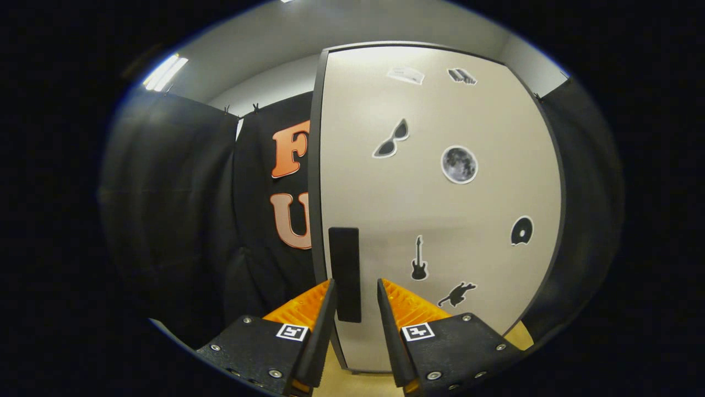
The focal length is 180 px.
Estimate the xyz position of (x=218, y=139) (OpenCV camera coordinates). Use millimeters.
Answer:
(-832, -457, 772)

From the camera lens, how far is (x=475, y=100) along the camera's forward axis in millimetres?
154

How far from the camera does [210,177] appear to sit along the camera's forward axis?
745 millimetres

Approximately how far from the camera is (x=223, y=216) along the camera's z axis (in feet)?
2.678

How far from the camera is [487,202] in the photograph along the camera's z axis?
0.161 m

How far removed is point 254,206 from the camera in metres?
0.861

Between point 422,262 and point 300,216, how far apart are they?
0.693 meters

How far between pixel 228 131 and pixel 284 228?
810mm

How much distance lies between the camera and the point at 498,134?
151mm

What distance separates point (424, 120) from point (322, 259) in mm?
215

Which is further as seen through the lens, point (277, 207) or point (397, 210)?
point (277, 207)

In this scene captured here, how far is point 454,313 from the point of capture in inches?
6.74

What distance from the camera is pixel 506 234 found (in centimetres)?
15.6

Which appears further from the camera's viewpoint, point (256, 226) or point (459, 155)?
point (256, 226)

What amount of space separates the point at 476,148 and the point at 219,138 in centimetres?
120.6

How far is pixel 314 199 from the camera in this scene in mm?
198

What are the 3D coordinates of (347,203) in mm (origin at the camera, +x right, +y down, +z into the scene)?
(-10, -2, 192)

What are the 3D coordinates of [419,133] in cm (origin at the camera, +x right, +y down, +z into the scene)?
(6.7, -8.9, 17.3)

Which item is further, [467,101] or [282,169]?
[282,169]

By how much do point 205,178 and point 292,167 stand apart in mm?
531

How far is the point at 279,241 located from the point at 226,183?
52.0 cm
